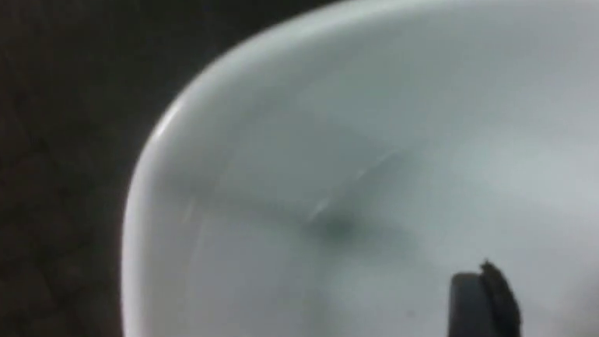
Pixel [50, 109] appears at a camera distance of 169 millimeters.
The 3D distance between pixel [50, 109] and pixel [7, 220] comes to 29 millimeters.
Pixel [14, 229] sits 175 millimeters from the camera.
In camera coordinates, pixel [319, 174] has a depth of 148 millimeters.
Pixel [457, 208] lies at a distance from pixel [14, 229] of about 103 millimeters.
The picture puts pixel [457, 208] at a depth of 156 millimeters.
